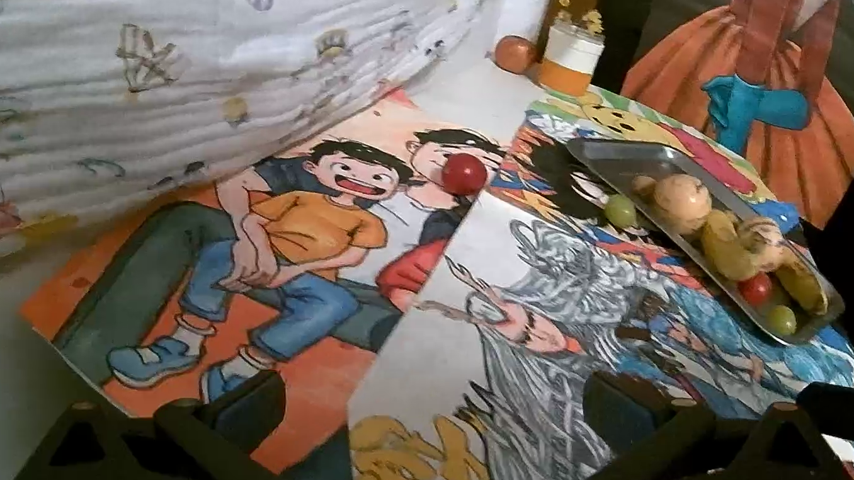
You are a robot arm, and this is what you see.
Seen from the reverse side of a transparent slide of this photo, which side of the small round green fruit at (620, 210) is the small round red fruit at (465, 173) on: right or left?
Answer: right
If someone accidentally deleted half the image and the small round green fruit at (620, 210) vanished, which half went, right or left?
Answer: right
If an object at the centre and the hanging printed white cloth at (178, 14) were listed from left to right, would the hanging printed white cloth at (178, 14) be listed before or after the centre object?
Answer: before
